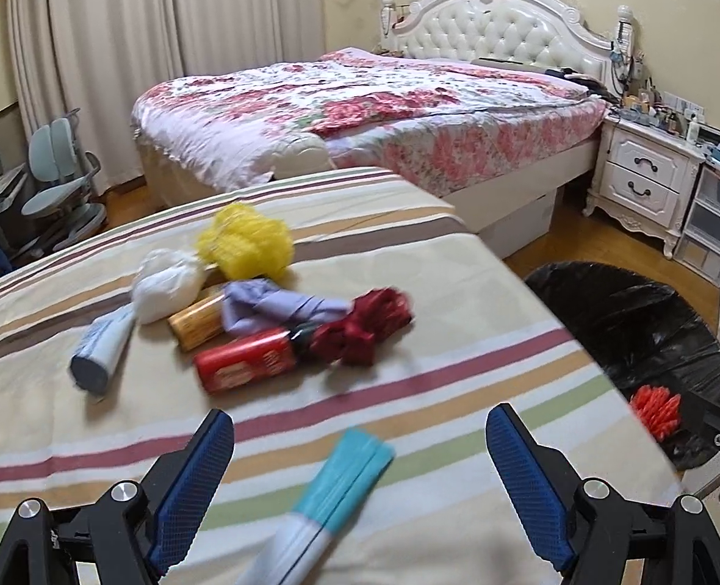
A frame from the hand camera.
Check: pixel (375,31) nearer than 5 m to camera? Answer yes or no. Yes.
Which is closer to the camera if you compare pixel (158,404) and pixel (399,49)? pixel (158,404)
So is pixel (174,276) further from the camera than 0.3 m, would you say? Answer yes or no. No.
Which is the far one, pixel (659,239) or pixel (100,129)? pixel (100,129)
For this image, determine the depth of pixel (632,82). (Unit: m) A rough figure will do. 1.4
